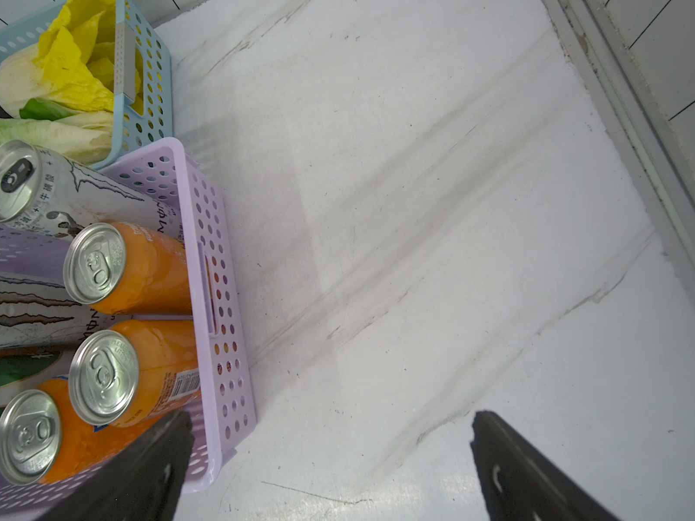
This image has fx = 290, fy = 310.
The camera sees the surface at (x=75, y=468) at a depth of 7.3 in.
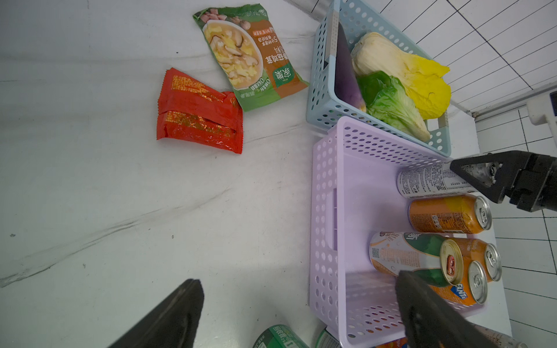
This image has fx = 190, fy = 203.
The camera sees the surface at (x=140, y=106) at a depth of 8.9 in.
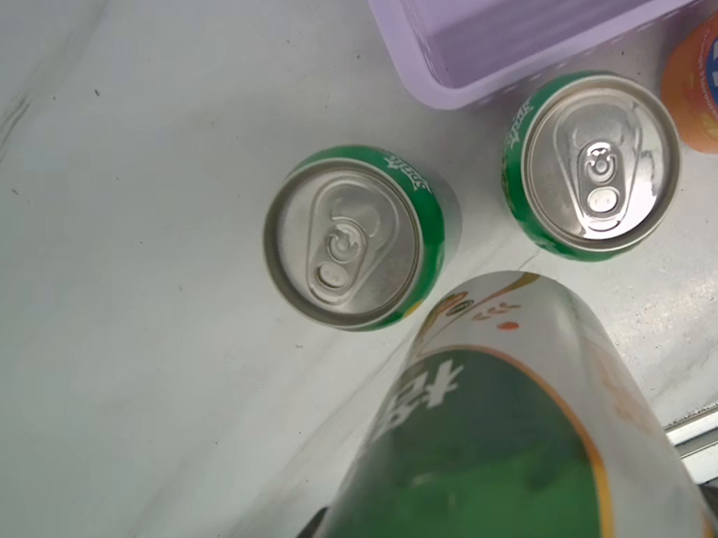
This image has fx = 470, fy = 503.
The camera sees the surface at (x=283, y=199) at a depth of 6.7 in.
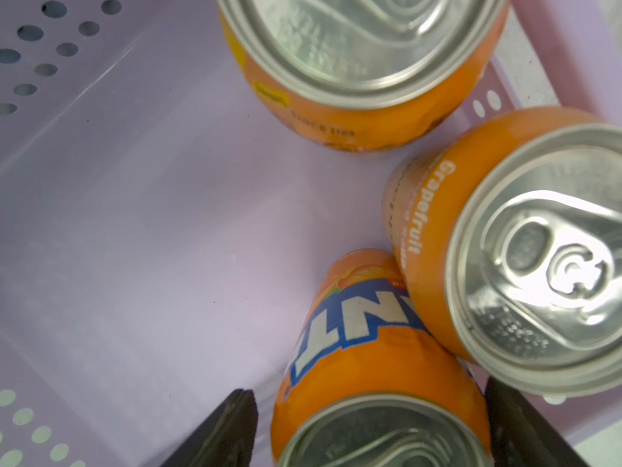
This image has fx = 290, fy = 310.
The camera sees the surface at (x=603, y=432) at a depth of 6.9 in.
